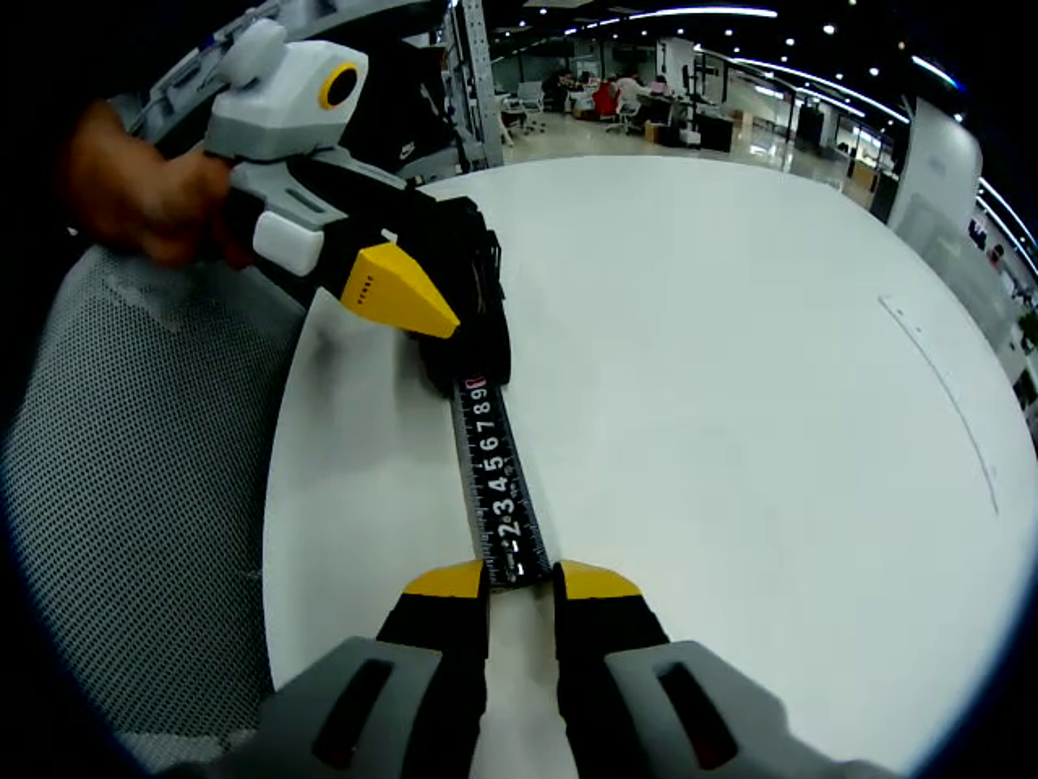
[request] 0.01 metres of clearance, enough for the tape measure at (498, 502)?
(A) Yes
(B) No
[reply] (B)
